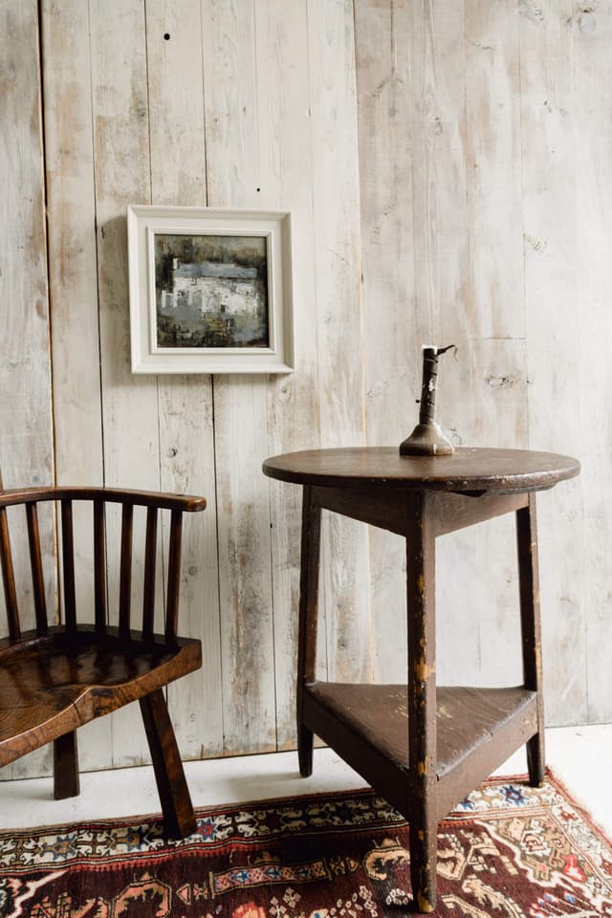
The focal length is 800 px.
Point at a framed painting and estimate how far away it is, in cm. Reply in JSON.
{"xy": [209, 291], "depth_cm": 160.9}
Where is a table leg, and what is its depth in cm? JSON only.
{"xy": [423, 698], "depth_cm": 116.5}
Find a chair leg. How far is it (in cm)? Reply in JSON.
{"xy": [168, 767], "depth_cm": 132.8}
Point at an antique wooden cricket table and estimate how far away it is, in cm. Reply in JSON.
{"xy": [420, 711], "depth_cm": 116.7}
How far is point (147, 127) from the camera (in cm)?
158.7
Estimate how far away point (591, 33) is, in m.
1.729
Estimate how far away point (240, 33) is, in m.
1.607
